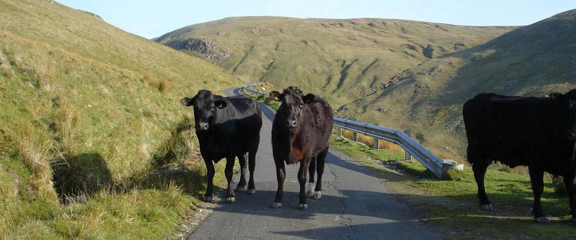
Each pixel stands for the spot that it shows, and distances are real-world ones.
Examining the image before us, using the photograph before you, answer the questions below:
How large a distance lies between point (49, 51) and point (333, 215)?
1514 cm

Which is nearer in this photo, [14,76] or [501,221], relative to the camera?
[501,221]

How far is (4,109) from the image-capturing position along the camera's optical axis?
8.79 m

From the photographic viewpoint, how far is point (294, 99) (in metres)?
8.00

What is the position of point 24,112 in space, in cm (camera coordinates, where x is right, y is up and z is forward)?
(-553, 17, 919)

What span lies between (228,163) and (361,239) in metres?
3.41

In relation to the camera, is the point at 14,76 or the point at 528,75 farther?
the point at 528,75

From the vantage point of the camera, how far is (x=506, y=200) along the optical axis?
8546mm

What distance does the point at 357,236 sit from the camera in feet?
20.2

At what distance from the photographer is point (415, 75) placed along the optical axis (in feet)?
236

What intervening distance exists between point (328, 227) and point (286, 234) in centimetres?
76

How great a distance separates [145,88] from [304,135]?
35.1 ft

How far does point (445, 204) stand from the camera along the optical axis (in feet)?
26.6

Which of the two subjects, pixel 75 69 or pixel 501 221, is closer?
pixel 501 221

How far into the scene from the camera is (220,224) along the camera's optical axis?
666 centimetres

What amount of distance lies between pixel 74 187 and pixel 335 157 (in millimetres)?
7821

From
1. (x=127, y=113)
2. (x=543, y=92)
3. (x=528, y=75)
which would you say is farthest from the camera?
(x=528, y=75)

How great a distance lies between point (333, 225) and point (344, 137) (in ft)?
42.8

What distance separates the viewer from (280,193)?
7.80 metres

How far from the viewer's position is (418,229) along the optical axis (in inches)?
256

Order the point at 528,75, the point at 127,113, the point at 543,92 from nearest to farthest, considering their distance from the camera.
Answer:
the point at 127,113 → the point at 543,92 → the point at 528,75

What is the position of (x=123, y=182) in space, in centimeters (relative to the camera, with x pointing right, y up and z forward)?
(-332, -126, 882)

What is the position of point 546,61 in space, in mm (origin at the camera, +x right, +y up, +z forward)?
(30058, 6732, 50552)
